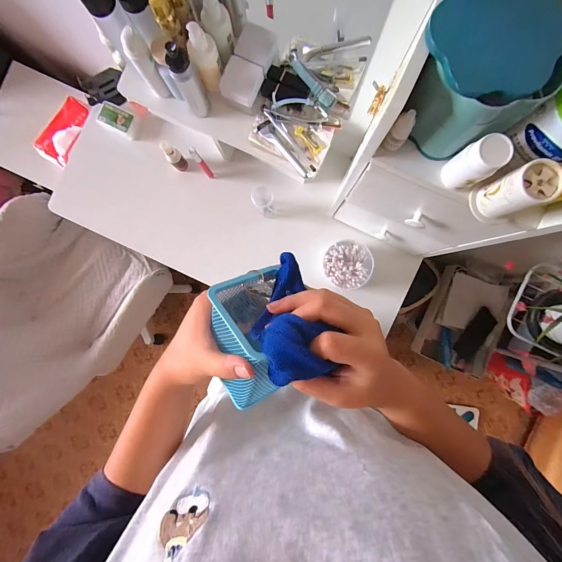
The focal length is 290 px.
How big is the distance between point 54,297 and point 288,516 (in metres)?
1.16

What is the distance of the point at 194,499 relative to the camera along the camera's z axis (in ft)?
0.70

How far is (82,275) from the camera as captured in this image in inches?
37.93

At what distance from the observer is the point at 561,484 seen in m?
1.14

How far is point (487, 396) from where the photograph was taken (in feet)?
4.70

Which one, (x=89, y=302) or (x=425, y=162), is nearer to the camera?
(x=425, y=162)

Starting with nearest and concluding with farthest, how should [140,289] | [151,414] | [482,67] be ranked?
[482,67], [151,414], [140,289]

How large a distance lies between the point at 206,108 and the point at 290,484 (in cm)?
59.1

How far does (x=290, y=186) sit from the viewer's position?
0.64 m

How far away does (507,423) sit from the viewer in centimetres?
139.6

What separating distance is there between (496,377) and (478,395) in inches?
11.77

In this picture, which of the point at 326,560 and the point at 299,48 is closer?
the point at 326,560

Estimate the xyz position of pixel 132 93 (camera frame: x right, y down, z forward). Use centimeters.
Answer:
(-28.7, -36.2, 56.2)

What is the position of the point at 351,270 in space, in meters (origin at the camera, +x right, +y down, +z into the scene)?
(0.143, -0.021, 0.587)

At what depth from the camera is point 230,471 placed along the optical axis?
23.4cm

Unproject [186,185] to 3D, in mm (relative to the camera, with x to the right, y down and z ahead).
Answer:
(-218, -219, 671)

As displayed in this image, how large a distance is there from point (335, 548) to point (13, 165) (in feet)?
4.60

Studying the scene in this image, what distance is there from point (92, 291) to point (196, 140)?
2.092ft

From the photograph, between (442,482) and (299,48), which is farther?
(299,48)

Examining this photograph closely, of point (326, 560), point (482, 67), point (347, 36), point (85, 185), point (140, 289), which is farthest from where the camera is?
point (140, 289)

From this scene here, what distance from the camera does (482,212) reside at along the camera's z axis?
321 mm

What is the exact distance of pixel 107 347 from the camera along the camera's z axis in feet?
2.77

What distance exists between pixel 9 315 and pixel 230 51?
41.13 inches
